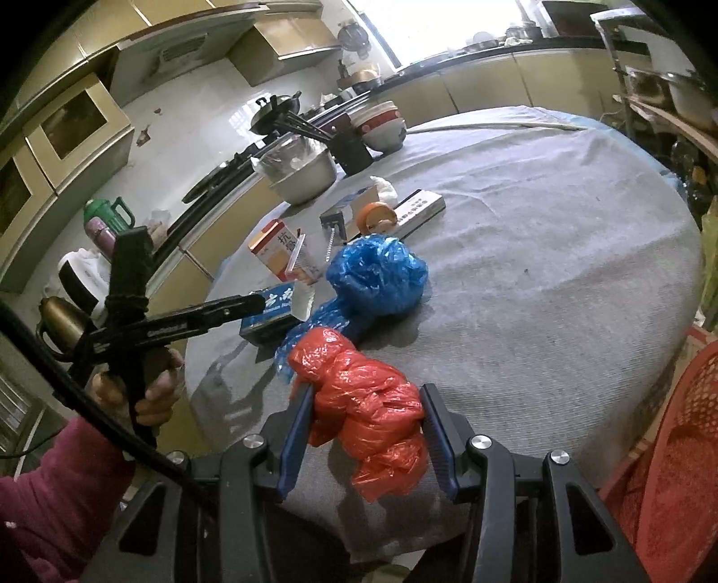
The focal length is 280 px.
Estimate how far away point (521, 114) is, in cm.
39.1
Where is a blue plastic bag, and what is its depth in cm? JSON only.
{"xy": [375, 276], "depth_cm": 18.7}
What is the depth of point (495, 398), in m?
0.138
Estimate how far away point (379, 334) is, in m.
0.218
